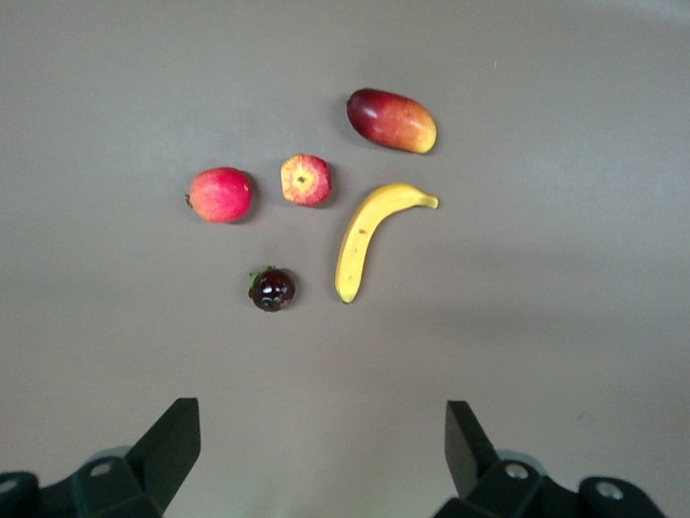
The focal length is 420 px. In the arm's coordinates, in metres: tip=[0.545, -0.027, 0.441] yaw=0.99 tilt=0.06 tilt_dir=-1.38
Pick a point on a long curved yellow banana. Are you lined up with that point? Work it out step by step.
Long curved yellow banana: at (391, 199)
Where the gripper would land: (353, 270)
Gap right in the image ~ 0.053 m
Gap up in the image ~ 0.096 m
Image right, in the arm's axes = (cos(yaw), sin(yaw)) = (cos(0.99), sin(0.99)) = (0.549, 0.836)
Image up, in the arm's axes = (-sin(yaw), cos(yaw)) = (-0.836, 0.549)
Move = gap right * image right + gap up * image up = 0.053 * (0.549, 0.836) + 0.096 * (-0.836, 0.549) = (-0.051, 0.097) m
Target = tip + move = (0.545, -0.027) + (-0.051, 0.097) = (0.494, 0.070) m
Distance to move = sqrt((-0.051)**2 + 0.097**2) = 0.110 m
Lined up (within 0.02 m)? 0.110 >= 0.02, so no
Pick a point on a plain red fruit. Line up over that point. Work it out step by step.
Plain red fruit: at (219, 196)
Where the gripper would land: (353, 270)
Gap right in the image ~ -0.169 m
Gap up in the image ~ 0.102 m
Image right, in the arm's axes = (cos(yaw), sin(yaw)) = (cos(0.99), sin(0.99)) = (0.549, 0.836)
Image up, in the arm's axes = (-sin(yaw), cos(yaw)) = (-0.836, 0.549)
Move = gap right * image right + gap up * image up = -0.169 * (0.549, 0.836) + 0.102 * (-0.836, 0.549) = (-0.178, -0.085) m
Target = tip + move = (0.545, -0.027) + (-0.178, -0.085) = (0.367, -0.112) m
Distance to move = sqrt((-0.178)**2 + (-0.085)**2) = 0.197 m
Lined up already (within 0.02 m)? 0.197 >= 0.02, so no
